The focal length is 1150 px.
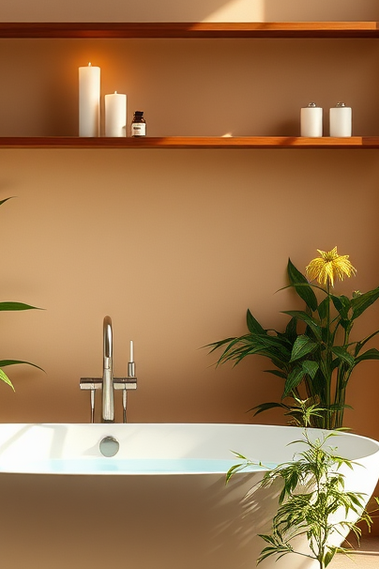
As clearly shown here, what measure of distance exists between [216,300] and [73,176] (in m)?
0.72

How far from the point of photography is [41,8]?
13.9 ft

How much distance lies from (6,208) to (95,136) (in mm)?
458

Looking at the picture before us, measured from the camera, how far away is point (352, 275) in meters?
4.34

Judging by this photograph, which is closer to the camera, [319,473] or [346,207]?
[319,473]

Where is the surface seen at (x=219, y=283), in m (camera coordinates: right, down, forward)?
(0.11, -0.01, 4.36)

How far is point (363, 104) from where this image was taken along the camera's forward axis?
439cm

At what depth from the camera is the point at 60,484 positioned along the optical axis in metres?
3.08

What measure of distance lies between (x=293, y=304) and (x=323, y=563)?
51.9 inches

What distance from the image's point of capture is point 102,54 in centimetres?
429

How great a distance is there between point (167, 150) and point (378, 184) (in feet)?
2.67

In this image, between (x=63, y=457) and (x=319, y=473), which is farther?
(x=63, y=457)

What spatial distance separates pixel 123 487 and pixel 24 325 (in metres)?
1.35

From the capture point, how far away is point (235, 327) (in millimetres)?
4374

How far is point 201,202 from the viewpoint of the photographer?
4.35 m

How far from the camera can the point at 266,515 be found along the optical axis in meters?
3.24

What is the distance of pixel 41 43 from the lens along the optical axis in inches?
168

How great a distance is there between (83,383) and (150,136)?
3.12 ft

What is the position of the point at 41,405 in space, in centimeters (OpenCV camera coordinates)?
(-56, 45, 432)

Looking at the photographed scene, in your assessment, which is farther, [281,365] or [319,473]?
[281,365]

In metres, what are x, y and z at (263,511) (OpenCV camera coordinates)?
(0.20, 0.62, 3.23)
